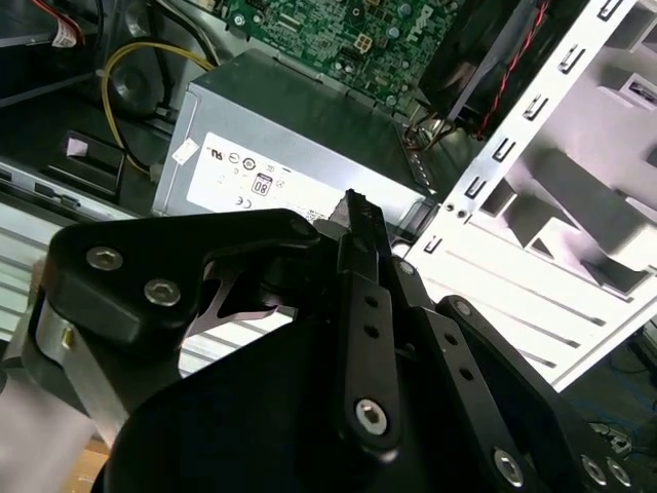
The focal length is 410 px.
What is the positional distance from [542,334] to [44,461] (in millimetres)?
537

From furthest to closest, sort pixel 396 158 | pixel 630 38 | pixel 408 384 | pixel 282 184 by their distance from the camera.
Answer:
1. pixel 630 38
2. pixel 396 158
3. pixel 282 184
4. pixel 408 384

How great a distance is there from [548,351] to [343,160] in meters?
0.423

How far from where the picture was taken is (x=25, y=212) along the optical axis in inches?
8.55

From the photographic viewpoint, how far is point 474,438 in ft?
0.216

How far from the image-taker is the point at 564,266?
1.386 ft

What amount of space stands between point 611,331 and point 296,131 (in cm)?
46.6

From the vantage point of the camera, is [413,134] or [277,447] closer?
[277,447]

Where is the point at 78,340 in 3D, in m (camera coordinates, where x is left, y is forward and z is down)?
(0.044, 0.072, 0.017)

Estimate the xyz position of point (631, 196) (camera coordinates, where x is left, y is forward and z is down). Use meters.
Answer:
(-0.283, 0.373, -0.044)

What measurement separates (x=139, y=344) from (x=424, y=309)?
0.211ft

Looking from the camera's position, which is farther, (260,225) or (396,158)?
(396,158)

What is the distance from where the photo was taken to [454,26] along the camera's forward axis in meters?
0.250

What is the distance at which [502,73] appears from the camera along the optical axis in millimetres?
183

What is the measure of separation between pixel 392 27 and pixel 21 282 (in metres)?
0.495

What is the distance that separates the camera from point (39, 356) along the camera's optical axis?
8.1cm

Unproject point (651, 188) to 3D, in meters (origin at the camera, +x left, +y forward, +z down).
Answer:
(-0.297, 0.368, -0.051)

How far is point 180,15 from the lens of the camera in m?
0.302

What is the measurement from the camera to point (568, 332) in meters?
0.475

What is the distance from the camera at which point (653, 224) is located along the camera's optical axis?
23.9 cm

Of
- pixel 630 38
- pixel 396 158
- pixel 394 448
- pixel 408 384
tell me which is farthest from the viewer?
pixel 630 38

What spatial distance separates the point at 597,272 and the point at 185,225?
1.411 feet

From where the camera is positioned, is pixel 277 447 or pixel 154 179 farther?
pixel 154 179
